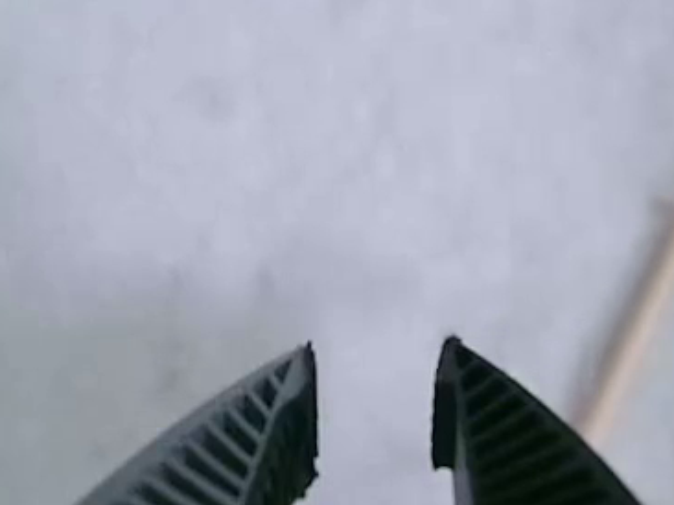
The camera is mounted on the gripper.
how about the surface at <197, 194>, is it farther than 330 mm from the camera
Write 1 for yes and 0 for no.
0
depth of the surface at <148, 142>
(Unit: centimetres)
approximately 19.4 cm
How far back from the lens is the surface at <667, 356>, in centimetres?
approximately 16.7 cm
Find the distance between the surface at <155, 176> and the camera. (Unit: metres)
approximately 0.193 m
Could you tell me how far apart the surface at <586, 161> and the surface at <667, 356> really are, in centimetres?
approximately 4.3 cm
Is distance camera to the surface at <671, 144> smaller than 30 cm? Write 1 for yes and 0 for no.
1
